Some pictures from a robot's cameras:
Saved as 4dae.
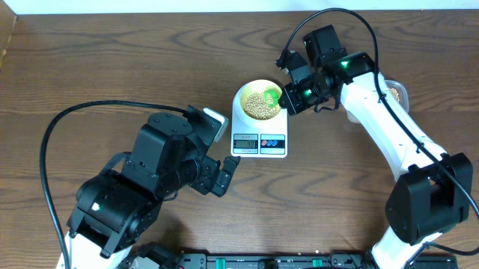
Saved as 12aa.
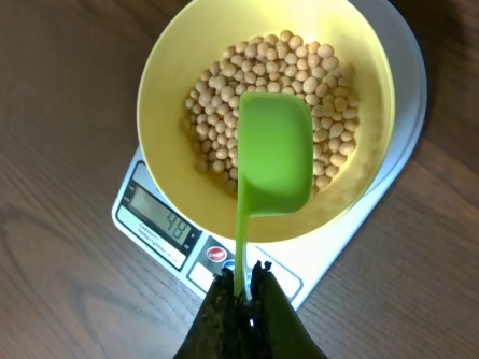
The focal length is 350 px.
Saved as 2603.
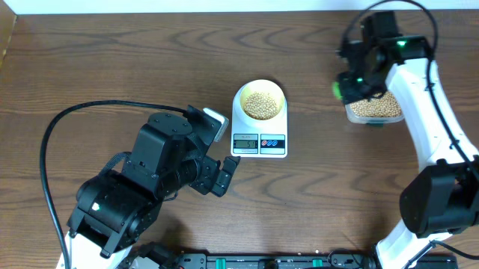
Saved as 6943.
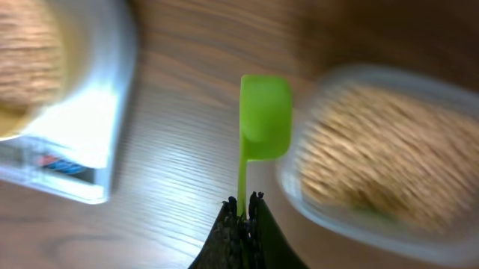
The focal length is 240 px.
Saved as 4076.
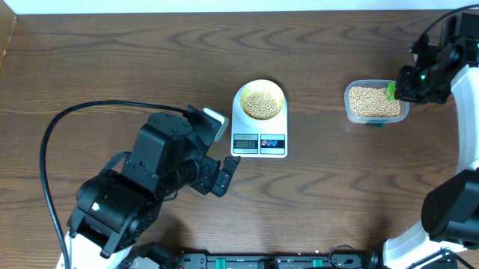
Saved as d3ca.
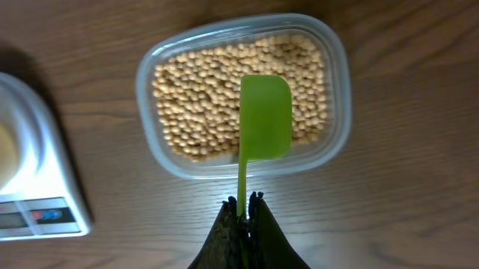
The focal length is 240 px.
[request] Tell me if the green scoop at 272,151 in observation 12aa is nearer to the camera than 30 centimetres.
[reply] yes
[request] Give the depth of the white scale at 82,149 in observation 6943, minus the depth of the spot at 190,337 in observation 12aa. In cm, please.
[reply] 16.3 centimetres
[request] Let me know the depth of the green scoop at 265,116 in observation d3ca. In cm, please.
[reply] 10.7 centimetres
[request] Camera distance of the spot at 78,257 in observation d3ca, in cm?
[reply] 34.0 centimetres
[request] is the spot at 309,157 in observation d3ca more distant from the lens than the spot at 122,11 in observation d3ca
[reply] no
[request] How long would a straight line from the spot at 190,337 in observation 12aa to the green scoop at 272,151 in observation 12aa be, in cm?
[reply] 5.8 centimetres
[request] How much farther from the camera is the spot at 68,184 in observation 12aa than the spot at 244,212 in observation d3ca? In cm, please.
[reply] 21.1 centimetres
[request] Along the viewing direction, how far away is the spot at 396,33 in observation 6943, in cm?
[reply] 21.3 centimetres
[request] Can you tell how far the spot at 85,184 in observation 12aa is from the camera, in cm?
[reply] 29.3 centimetres
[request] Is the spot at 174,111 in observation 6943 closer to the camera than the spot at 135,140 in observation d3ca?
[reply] yes
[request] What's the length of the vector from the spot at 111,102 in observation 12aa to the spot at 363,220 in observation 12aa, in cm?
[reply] 20.8 centimetres
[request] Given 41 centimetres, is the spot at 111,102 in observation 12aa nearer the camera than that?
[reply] yes
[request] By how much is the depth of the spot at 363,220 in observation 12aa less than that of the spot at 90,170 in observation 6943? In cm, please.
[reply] 3.5 centimetres
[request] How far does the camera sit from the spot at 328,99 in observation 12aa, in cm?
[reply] 17.7 centimetres
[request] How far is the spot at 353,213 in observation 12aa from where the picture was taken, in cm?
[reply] 20.0 centimetres
